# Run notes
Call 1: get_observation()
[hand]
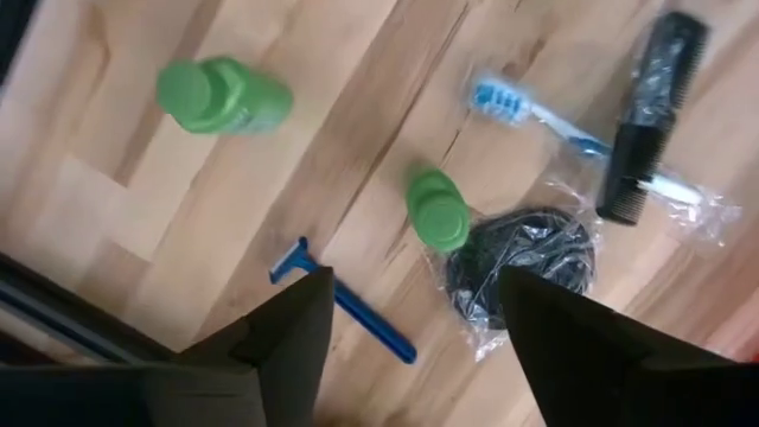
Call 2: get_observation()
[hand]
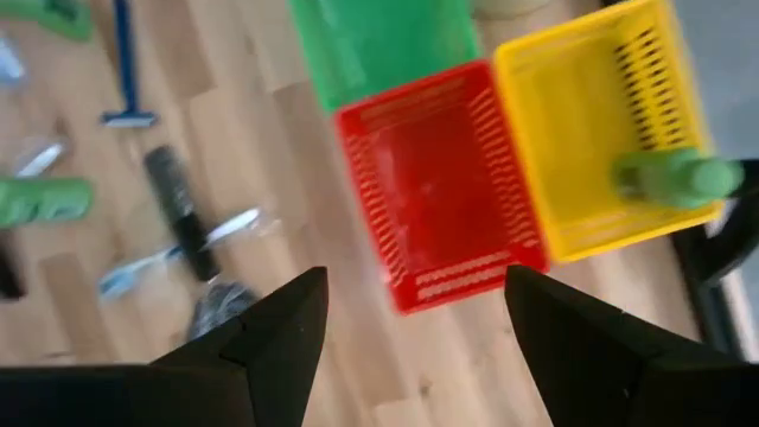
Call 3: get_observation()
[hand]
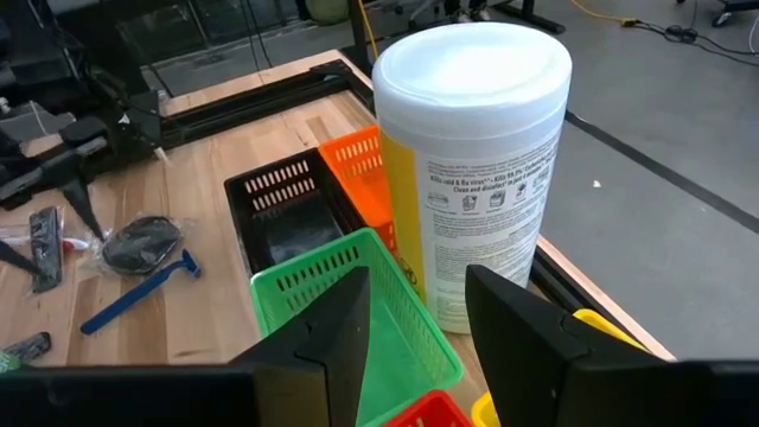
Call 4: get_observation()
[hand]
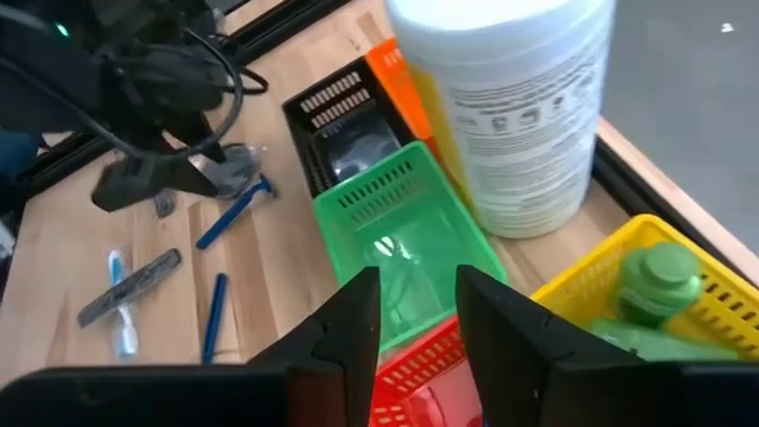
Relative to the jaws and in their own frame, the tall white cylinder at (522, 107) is 5.6 centimeters to the right, 3.8 centimeters up and 10.1 centimeters forward.
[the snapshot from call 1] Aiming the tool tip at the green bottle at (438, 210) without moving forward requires 0.9 centimeters to the right and 0.4 centimeters up.
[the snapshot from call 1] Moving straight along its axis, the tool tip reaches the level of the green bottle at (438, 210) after 4.4 centimeters.
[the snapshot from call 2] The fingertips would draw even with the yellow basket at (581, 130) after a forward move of 21.5 centimeters.
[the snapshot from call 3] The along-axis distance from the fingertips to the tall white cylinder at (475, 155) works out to 9.3 centimeters.
